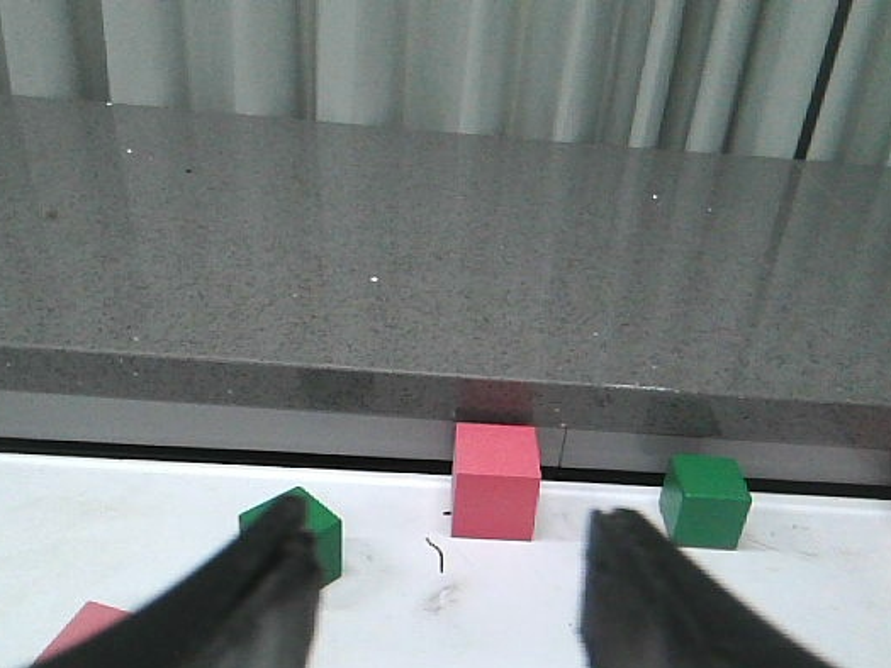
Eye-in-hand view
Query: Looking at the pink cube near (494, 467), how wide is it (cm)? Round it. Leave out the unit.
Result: 6
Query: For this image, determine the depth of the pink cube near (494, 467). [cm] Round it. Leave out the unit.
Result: 58
